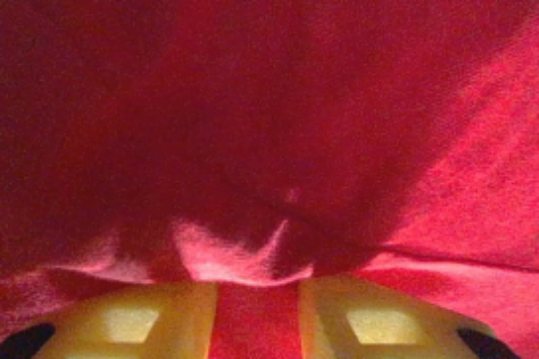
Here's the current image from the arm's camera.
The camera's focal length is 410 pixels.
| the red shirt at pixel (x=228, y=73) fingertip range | 54 mm |
